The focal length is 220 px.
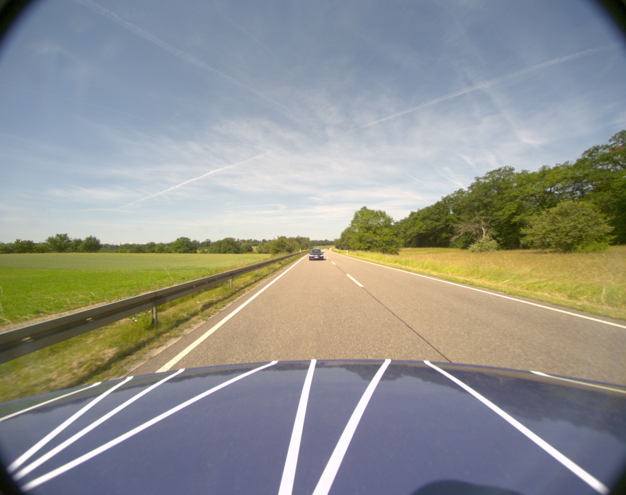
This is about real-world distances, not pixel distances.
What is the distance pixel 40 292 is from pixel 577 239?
159 ft

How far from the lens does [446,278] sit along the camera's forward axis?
11223 millimetres

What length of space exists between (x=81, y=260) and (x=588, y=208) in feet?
300

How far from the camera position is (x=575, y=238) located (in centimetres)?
2216

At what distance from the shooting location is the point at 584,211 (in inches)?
841

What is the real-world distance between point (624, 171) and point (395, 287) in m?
57.2

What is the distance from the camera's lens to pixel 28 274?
3350 cm

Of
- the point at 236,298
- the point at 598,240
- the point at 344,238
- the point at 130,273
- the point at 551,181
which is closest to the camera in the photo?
the point at 236,298

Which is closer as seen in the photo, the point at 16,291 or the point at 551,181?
the point at 16,291

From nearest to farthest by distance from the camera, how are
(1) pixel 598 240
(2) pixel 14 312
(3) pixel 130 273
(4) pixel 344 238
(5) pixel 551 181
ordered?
1. (2) pixel 14 312
2. (1) pixel 598 240
3. (3) pixel 130 273
4. (5) pixel 551 181
5. (4) pixel 344 238

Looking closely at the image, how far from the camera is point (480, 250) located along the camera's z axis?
118 feet

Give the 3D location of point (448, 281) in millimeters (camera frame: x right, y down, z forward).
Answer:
(6120, 1453, 10027)

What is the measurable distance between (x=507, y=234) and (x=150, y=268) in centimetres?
8250

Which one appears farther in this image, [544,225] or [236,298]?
[544,225]

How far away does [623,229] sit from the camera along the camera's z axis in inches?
1436

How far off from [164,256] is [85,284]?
61825mm

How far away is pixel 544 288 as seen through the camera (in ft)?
25.8

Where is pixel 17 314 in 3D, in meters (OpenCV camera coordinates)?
(-17.50, 3.76, 12.96)

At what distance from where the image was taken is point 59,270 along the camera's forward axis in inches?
1553

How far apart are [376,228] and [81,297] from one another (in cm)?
5917

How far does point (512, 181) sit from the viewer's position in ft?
188

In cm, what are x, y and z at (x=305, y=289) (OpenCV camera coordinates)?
(-35, 160, 894)

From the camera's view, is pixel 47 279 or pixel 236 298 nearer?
pixel 236 298
